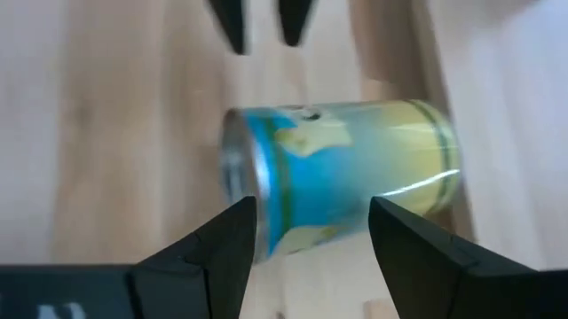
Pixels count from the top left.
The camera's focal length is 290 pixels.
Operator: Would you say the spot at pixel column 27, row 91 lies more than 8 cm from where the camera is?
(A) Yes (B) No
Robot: (A)
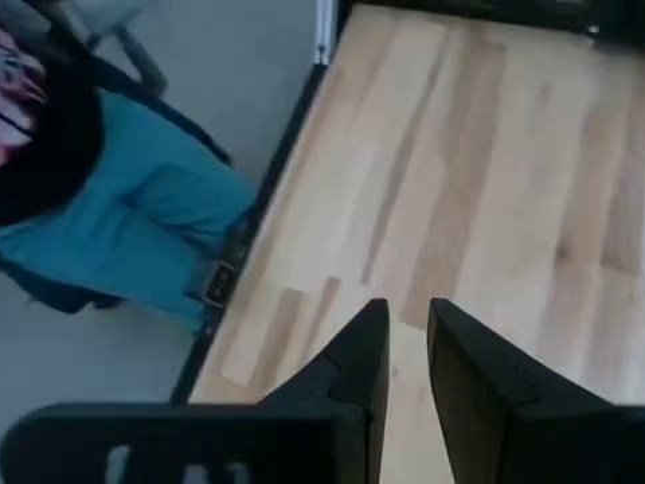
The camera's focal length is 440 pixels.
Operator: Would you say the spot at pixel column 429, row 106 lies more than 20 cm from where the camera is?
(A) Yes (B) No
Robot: (A)
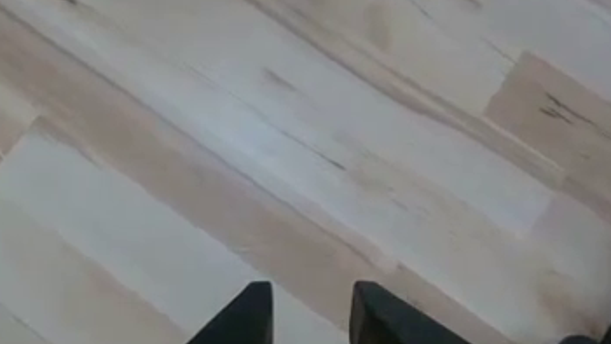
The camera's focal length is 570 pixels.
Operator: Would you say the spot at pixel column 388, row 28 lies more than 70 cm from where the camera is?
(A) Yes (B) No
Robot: (B)
